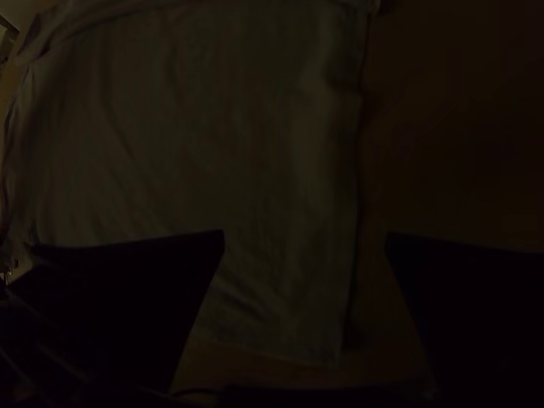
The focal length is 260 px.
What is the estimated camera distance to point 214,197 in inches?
7.83

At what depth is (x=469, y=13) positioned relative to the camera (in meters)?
0.146

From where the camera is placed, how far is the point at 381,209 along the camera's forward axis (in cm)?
17.5

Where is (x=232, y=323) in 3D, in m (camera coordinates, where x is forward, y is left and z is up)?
(0.199, 0.035, -0.099)

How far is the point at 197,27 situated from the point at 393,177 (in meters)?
0.223

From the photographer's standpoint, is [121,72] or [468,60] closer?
[468,60]

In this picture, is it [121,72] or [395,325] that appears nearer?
[395,325]

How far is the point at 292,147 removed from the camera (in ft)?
0.609

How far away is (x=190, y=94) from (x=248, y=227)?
0.123 m

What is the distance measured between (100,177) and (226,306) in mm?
178

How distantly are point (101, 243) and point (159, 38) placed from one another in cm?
21.8

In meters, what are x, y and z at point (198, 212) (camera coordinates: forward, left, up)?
(0.202, 0.059, -0.008)

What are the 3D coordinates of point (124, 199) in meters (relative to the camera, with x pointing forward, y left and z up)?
(0.218, 0.141, 0.001)

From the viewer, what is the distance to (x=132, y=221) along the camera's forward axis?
0.217 m

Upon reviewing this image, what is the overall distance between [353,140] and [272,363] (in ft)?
0.640

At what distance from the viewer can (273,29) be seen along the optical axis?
0.607 feet

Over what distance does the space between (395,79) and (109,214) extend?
286 millimetres

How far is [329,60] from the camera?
0.176 m

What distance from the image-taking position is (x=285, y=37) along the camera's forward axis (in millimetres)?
183

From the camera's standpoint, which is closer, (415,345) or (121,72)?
(415,345)

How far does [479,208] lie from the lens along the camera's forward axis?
158 mm
